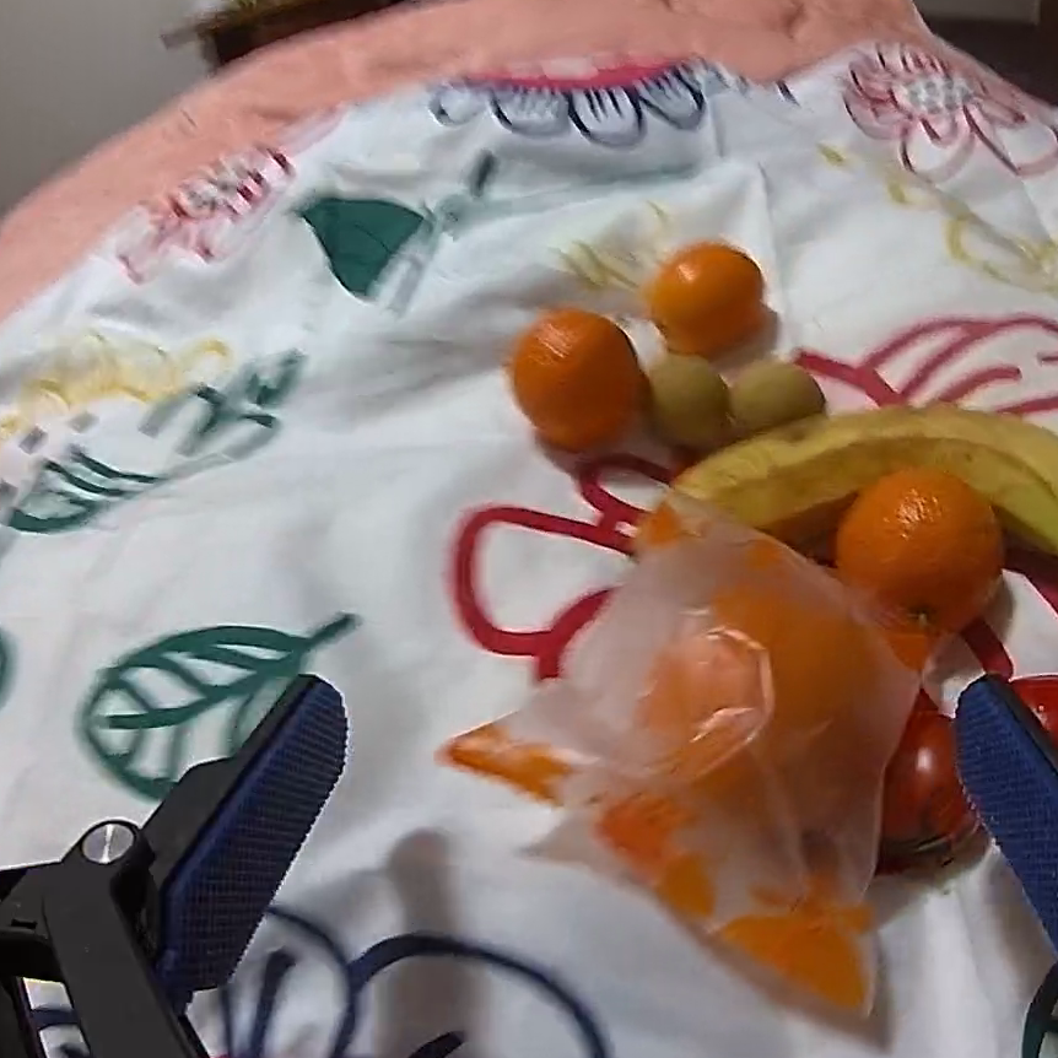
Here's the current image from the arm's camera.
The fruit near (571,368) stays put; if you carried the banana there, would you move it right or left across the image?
Left.
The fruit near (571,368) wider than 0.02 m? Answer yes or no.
Yes.
